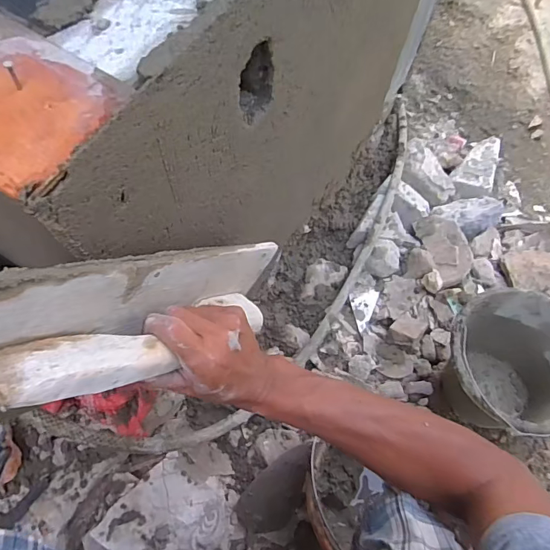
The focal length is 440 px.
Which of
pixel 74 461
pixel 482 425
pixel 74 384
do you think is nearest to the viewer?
pixel 74 384

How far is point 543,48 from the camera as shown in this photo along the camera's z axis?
140.3 cm

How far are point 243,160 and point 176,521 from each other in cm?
54.8

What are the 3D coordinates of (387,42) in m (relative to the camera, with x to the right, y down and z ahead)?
(0.180, -0.371, 0.758)

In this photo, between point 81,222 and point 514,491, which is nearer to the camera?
point 81,222

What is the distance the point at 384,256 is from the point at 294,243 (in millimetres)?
203

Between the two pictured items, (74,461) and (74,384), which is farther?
(74,461)

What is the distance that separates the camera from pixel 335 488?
68.1 centimetres

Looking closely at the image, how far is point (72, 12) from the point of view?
1.037 ft

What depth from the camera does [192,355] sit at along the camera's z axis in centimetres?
36.0

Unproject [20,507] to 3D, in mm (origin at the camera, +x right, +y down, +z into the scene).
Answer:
(-356, 326, 582)

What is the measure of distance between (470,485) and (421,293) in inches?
24.10

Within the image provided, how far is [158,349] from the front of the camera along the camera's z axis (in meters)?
0.347

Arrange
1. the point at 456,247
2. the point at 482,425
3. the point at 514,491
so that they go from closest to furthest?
the point at 514,491
the point at 482,425
the point at 456,247

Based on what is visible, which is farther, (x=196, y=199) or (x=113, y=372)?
(x=196, y=199)

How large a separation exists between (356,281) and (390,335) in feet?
0.460

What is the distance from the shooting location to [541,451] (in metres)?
0.795

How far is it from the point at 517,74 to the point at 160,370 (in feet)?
4.728

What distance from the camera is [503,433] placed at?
0.793 m

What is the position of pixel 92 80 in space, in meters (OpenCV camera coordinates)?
(-0.115, -0.121, 0.290)

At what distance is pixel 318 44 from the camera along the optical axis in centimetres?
49.6

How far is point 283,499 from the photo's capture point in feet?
2.174

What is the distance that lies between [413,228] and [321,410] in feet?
2.262
